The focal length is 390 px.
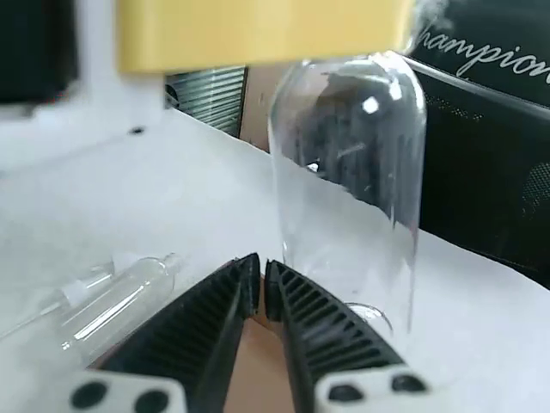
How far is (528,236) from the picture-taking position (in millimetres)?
534

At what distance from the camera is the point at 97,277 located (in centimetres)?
34.3

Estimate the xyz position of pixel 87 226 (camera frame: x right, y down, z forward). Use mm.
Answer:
(-196, 20, 390)

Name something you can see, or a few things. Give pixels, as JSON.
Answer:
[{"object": "held bottle", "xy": [353, 171]}]

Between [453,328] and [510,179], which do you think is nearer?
[453,328]

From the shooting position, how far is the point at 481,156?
18.64 inches

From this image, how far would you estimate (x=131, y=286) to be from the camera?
0.343 meters

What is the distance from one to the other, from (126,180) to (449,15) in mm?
710

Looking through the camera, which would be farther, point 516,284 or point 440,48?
point 440,48

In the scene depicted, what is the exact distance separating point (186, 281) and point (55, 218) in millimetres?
154

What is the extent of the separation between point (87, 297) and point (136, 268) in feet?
0.155

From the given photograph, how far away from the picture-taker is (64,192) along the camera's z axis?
16.72 inches

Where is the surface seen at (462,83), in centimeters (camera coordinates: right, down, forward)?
(19.5, -13.4, 42.1)

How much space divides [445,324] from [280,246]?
181 millimetres

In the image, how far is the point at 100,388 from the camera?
0.235 feet

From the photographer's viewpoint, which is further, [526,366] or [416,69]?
[416,69]

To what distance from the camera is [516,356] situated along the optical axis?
36.2cm

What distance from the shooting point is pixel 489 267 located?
0.458 m
